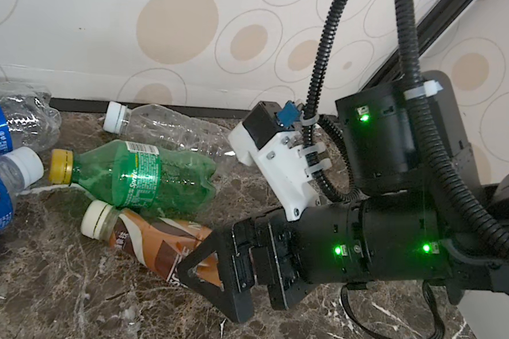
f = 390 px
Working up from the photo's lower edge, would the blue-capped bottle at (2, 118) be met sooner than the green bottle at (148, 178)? No
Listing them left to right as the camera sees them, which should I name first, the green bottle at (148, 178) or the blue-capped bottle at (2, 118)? The blue-capped bottle
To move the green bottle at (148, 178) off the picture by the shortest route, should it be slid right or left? Left
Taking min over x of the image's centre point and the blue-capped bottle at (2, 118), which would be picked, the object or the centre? The object
